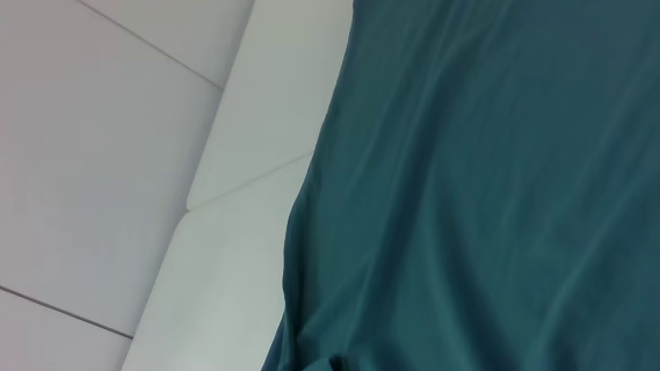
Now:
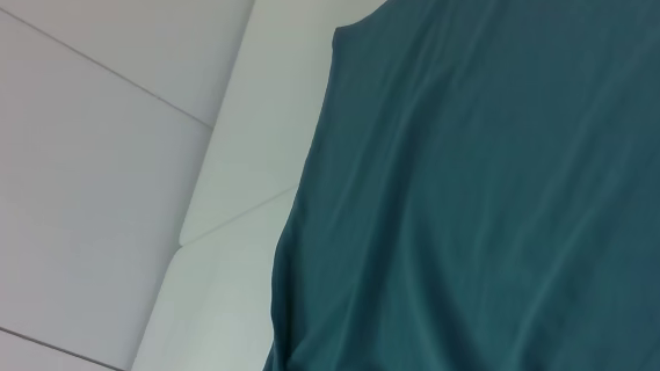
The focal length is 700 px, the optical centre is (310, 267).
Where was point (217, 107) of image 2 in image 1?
[228, 67]
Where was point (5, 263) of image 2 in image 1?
[9, 222]
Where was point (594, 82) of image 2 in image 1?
[637, 53]
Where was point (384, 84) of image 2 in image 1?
[407, 48]
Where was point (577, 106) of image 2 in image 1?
[618, 77]
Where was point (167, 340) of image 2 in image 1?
[173, 306]
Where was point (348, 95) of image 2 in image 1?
[368, 59]
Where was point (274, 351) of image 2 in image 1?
[284, 323]
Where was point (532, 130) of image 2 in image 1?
[568, 101]
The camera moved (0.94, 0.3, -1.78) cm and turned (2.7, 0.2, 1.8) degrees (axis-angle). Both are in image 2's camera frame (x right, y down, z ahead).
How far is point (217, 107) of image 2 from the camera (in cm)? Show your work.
Same point in image 1: (228, 67)
Lens distortion: small
Corrected for the turn = (228, 67) rotated by (-2.7, -0.2, -1.8) degrees = (221, 105)
Parallax in x = 221 − 217 = 4 px, too small to triangulate
Depth by eye ≈ 108.6 cm
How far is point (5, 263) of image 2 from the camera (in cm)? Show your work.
Same point in image 1: (9, 222)
Lens distortion: small
Corrected for the turn = (9, 222) rotated by (-2.7, -0.2, -1.8) degrees = (6, 265)
Parallax in y = 265 − 263 = 2 px, too small to triangulate
Depth by eye ≈ 89.0 cm
